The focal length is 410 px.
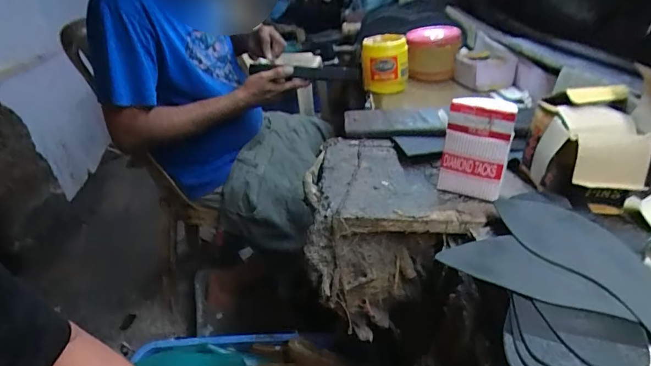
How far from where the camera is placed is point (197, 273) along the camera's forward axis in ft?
4.076

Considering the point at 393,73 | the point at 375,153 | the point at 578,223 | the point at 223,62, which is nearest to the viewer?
the point at 578,223

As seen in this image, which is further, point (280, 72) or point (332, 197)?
point (280, 72)

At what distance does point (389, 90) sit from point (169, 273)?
898 mm

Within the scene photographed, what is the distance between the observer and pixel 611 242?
1.247 ft

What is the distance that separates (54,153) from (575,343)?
211.5cm

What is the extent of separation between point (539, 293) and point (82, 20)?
3.203ft

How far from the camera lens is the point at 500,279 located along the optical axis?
0.368m

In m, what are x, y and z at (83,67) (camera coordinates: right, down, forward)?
(-0.535, -0.256, 0.917)

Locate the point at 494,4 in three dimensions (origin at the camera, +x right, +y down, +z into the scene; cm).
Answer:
(46.5, -49.3, 114.1)

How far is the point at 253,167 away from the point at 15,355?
2.410 ft

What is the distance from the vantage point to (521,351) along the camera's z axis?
0.307 m

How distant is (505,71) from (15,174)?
1.518 m

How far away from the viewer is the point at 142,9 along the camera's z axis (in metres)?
0.808

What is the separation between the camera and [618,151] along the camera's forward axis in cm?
43.8

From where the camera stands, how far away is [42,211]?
167.4cm

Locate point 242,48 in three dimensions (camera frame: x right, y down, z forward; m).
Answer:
(-0.228, -0.368, 1.132)

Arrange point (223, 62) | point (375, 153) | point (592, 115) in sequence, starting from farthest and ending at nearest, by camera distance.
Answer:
1. point (223, 62)
2. point (375, 153)
3. point (592, 115)

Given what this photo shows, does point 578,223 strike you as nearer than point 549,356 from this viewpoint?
No

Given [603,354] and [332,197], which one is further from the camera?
[332,197]

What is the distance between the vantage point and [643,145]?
0.435m

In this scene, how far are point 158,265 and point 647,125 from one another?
1.319 m

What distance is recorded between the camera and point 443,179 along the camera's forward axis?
0.520 metres
